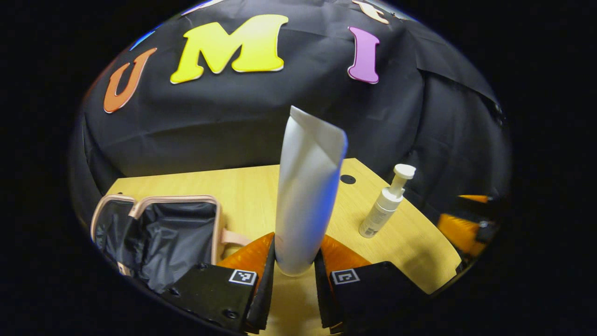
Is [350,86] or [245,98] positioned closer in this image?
[245,98]

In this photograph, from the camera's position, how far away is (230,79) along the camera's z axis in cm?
29.7

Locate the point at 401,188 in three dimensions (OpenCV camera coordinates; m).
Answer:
(0.161, 0.033, 0.189)

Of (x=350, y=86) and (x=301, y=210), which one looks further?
(x=350, y=86)

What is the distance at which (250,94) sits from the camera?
0.341m

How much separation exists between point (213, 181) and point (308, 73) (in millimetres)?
463

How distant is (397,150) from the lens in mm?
585

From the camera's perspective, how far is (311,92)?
0.384 metres

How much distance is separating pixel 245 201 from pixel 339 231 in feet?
0.764

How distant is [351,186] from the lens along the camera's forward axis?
42.0 centimetres

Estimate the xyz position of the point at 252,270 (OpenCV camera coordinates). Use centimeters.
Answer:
(-3.1, 7.6, 7.3)

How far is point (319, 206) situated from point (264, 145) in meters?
0.398

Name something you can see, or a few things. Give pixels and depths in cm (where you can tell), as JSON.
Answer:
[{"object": "white pump bottle", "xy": [385, 205], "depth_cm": 20.7}, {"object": "white tube", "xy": [305, 191], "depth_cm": 7.5}, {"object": "suitcase", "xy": [163, 234]}]

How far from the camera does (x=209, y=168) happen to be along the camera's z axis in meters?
0.430

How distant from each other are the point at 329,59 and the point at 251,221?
1.825 ft

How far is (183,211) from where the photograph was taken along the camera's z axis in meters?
0.232

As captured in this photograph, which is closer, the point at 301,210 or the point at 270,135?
the point at 301,210

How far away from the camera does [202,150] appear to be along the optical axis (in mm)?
385
